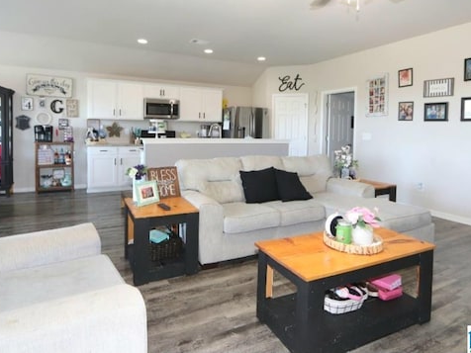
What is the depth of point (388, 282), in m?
2.02
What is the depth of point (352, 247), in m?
1.83
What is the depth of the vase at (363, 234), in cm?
186.1
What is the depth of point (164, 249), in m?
2.66
